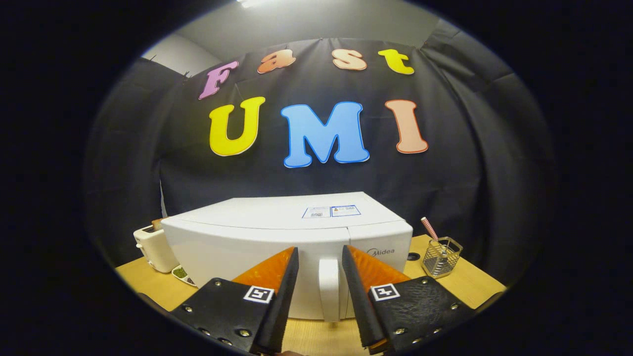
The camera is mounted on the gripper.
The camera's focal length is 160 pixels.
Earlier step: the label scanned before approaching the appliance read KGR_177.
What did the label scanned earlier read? The label scanned earlier read KGR_177.
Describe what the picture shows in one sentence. A two-fingered gripper is at the handle of a white Midea microwave on a wooden table, with colorful letters spelling "Fast UMI" on a black curtain behind it.
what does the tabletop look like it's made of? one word Wood
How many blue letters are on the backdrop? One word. One
Does the white microwave at pixel (277,233) or the spot at pixel (429,228) sit farther from the camera? I'd go with the spot at pixel (429,228).
